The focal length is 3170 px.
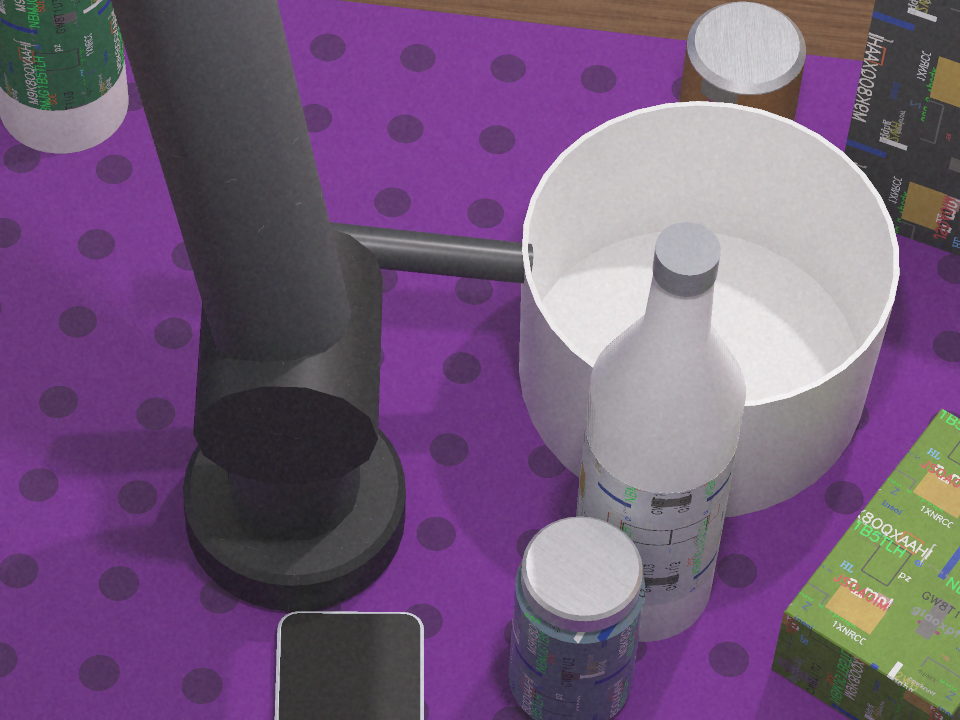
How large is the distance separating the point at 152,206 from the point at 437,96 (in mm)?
184

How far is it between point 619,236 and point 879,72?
7.23 inches

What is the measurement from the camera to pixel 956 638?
1611 mm

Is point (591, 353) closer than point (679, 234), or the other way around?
point (679, 234)

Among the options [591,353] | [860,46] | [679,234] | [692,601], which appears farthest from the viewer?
[860,46]

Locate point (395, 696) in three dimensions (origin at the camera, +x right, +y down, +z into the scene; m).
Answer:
(-0.044, 0.174, 1.644)

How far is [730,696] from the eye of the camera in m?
1.659

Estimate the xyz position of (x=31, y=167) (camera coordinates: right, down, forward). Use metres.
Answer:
(-0.260, -0.112, 1.838)

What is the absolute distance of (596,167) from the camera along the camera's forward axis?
5.725ft

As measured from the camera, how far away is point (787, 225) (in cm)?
179.1

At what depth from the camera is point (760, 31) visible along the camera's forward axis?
1753 mm

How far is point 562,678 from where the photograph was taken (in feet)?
5.228

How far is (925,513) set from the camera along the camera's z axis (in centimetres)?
165.2

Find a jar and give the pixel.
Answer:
(576, 621)

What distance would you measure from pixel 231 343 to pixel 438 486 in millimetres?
239

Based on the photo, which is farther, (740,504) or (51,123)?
(51,123)

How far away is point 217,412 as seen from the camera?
1535 mm

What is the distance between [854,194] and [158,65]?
510 mm
